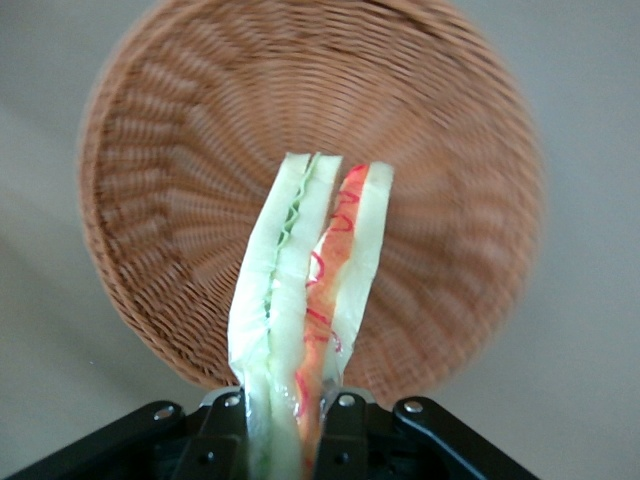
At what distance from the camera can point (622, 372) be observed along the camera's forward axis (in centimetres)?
29.5

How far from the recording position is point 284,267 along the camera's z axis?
0.134 metres

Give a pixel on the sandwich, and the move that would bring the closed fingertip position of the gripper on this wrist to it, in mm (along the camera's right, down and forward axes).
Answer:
(305, 300), offset (6, -34, -34)

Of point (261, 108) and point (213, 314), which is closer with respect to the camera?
point (261, 108)

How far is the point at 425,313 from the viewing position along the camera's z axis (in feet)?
0.921

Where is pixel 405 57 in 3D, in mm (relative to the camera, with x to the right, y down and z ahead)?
(51, -115, 236)

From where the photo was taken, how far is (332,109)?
26.6 centimetres

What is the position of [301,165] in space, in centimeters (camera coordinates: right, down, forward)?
(-0.9, -3.2, 15.7)

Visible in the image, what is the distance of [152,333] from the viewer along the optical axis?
0.277 metres

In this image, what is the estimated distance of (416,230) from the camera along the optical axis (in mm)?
278

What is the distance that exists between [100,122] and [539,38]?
0.285m

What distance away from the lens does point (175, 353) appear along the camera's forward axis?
0.926 feet

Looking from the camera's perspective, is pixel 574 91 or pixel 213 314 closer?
pixel 574 91

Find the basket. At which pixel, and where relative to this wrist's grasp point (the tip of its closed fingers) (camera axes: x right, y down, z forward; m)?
[179, 180], offset (-0.096, -0.101, 0.128)

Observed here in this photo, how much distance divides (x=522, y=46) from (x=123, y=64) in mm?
251

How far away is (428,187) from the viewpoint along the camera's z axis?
27.0 cm

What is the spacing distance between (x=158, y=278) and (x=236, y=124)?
0.129 m

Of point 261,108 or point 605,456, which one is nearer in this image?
point 261,108
